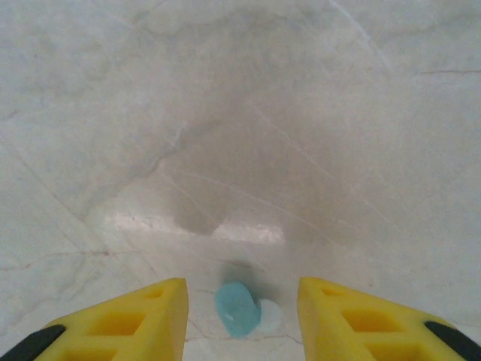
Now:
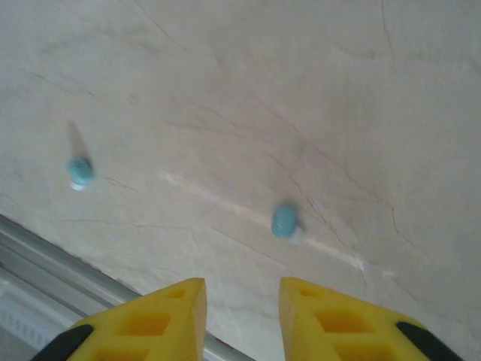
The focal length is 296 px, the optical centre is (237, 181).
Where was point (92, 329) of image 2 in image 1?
on the gripper
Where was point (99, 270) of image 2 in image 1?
out of view
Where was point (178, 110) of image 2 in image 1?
out of view
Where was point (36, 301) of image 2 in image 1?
out of view
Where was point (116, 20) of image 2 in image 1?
out of view
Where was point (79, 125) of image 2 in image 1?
out of view
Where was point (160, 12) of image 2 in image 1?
out of view
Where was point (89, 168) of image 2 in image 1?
out of view
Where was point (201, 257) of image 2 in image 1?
out of view
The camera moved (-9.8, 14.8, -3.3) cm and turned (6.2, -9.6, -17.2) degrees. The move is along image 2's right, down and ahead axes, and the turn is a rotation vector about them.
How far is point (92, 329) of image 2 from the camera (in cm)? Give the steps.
Match in image 1: it moves with the camera, so can't triangulate
Depth ~ 6.2 cm
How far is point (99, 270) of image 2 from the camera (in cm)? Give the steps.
Match in image 1: out of view, so can't triangulate
Depth ~ 27.2 cm
